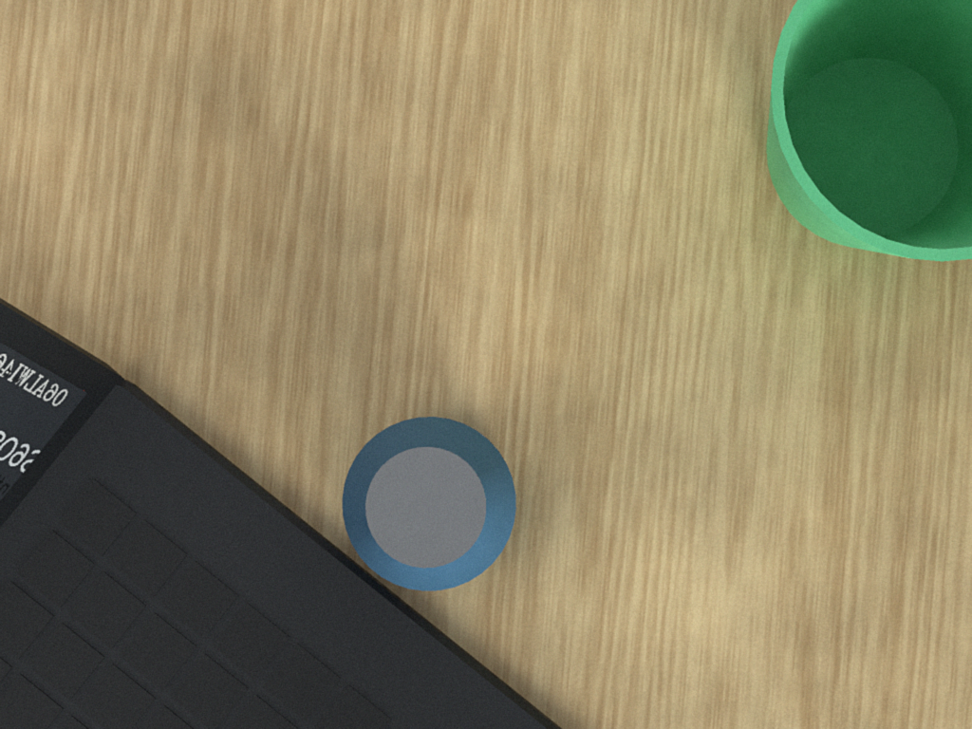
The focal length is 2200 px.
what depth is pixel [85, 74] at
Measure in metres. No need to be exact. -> Maybe 0.65 m.
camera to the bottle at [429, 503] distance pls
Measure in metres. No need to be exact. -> Roughly 0.55 m from the viewpoint.
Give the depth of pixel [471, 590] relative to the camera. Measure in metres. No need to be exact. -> Estimated at 0.65 m.
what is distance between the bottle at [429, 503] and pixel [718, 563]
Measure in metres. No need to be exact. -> That's roughly 0.13 m.
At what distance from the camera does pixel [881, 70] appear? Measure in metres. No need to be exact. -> Depth: 0.65 m.
